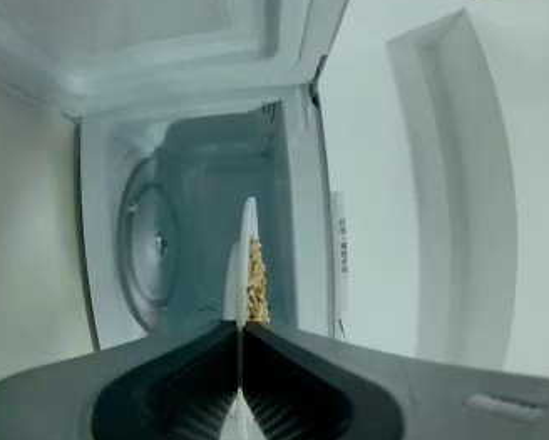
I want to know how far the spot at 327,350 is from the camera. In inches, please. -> About 3.3 inches.
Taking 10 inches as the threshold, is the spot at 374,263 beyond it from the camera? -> yep
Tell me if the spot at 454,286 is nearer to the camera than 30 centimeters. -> nope
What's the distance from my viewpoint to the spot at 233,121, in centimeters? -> It's about 33.2 centimeters away.
